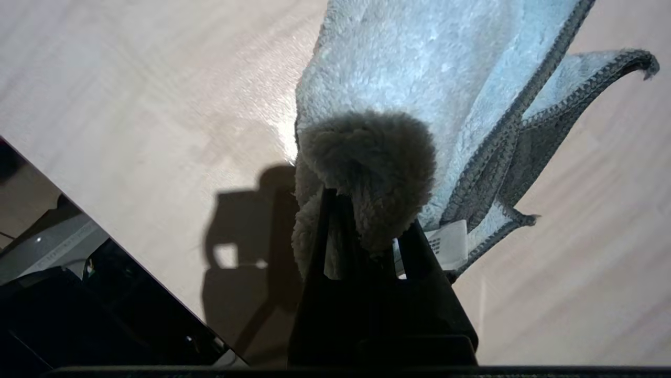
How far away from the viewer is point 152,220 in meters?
0.16

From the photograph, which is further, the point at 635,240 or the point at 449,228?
the point at 635,240

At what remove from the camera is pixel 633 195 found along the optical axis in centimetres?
18.2

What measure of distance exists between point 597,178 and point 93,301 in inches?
15.80

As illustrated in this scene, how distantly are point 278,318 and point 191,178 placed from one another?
0.08 metres

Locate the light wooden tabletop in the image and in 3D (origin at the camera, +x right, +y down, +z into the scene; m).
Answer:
[131,105], at (-0.099, -0.041, 0.161)

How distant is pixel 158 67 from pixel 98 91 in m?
0.03

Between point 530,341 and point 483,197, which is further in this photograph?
point 530,341

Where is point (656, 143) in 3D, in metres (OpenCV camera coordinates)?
(0.174, -0.025, 0.182)

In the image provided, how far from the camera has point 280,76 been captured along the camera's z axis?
166 mm

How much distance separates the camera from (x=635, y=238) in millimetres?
183

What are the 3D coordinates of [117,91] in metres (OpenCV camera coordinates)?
(-0.105, -0.048, 0.161)

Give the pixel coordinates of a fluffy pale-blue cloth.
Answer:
(419, 79)

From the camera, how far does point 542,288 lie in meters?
0.18

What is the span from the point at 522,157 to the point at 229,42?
0.488 ft

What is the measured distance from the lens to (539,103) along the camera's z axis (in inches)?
5.92

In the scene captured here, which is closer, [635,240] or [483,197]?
[483,197]

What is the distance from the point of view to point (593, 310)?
18.2 centimetres

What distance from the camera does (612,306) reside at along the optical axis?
0.600ft
